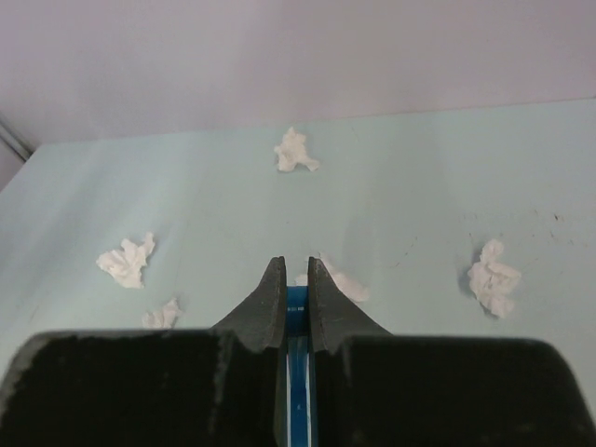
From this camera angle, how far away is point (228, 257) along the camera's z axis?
1.626 feet

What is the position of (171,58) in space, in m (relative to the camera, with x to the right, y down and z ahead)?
(-0.212, -0.273, 0.588)

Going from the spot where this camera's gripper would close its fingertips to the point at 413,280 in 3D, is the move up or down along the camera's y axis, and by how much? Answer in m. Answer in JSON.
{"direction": "down", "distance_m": 0.047}

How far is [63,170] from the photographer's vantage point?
702 mm

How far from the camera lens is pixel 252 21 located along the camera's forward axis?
20.83 inches

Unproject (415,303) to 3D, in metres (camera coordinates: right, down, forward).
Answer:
(0.127, 0.086, 0.407)

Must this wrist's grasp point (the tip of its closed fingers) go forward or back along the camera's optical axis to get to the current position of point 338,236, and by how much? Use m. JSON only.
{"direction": "forward", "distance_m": 0.334}

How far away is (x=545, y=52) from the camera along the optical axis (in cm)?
51.8

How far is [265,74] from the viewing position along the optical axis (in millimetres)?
594

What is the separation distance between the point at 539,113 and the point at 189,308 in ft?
1.948

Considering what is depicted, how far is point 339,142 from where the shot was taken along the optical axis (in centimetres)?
60.3

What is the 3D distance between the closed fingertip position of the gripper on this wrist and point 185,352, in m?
0.116

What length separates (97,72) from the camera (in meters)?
0.624

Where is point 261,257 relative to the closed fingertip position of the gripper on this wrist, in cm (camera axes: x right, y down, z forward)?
(-5.3, 2.5, 33.6)

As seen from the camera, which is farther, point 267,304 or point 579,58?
point 579,58

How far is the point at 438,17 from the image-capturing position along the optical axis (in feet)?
1.629

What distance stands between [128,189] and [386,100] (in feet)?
1.535

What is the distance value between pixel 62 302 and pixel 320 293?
0.528 metres

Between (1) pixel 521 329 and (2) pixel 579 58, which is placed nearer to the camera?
(1) pixel 521 329

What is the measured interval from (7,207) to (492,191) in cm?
81.3

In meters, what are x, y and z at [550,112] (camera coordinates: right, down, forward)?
(0.387, -0.177, 0.560)

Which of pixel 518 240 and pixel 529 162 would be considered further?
pixel 529 162

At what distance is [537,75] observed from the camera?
1.789ft

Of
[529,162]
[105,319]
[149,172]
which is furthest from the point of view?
[149,172]

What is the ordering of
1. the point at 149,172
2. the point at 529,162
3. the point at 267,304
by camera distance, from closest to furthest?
1. the point at 267,304
2. the point at 529,162
3. the point at 149,172

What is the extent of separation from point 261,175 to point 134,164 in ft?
0.853

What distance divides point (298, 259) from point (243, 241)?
3.44 inches
